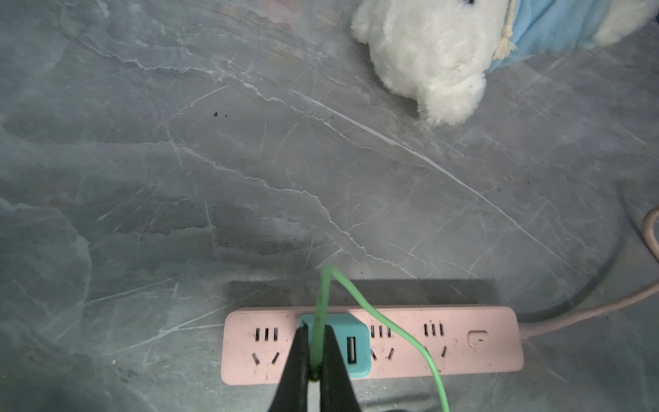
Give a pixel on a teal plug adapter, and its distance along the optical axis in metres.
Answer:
(356,346), 0.135 metres

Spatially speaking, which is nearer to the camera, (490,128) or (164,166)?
(164,166)

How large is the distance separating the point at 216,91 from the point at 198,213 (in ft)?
0.380

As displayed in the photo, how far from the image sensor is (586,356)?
20.8 cm

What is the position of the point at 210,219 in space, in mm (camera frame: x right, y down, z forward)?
(-93, 11, 199)

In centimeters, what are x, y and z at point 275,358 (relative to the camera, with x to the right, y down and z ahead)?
(-2.9, 9.7, 15.7)

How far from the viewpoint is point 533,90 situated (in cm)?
27.7

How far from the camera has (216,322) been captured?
18.2cm

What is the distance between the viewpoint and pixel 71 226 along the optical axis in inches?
7.33

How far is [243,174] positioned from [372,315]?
0.505 feet

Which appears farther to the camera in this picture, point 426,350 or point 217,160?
point 217,160

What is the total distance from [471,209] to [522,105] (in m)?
0.149

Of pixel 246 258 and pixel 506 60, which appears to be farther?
pixel 506 60

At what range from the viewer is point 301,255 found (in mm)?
201

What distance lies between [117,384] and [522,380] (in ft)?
1.056

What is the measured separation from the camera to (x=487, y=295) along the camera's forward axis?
21.1 centimetres

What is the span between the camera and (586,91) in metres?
0.286

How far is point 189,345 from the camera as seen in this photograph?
17.6cm
